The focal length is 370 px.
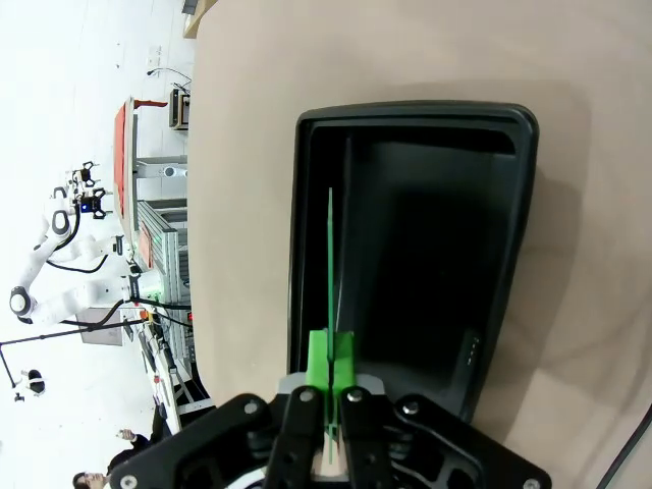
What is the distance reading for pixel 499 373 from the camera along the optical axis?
0.146m

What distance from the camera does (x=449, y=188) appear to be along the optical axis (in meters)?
0.157

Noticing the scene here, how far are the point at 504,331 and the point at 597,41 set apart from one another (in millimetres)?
126

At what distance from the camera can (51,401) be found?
2.310 meters

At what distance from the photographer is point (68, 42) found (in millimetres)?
1984

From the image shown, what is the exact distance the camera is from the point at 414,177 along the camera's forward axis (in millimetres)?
174

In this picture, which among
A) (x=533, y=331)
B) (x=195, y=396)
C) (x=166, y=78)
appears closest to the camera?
(x=533, y=331)

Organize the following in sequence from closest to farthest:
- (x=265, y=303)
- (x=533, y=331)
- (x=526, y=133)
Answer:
(x=526, y=133) → (x=533, y=331) → (x=265, y=303)

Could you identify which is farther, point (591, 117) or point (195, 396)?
point (195, 396)

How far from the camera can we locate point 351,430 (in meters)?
0.089

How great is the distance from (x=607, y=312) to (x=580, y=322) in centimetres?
1.2

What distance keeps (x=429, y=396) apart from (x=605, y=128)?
152mm

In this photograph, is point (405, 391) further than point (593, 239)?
Yes

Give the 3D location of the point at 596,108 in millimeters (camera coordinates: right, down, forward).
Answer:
(98, -53, 98)

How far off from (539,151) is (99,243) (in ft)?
8.001

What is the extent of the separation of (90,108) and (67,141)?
1.019ft

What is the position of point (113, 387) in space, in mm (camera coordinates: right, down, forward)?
(-1839, 1153, 2636)

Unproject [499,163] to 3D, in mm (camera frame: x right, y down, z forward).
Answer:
(71, -37, 134)

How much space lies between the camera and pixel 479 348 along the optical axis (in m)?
0.127

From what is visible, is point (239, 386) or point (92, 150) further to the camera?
point (92, 150)

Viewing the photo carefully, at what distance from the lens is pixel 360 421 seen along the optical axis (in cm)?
9.3

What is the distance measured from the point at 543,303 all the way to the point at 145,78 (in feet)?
10.398

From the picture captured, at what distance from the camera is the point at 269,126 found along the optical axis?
0.290m
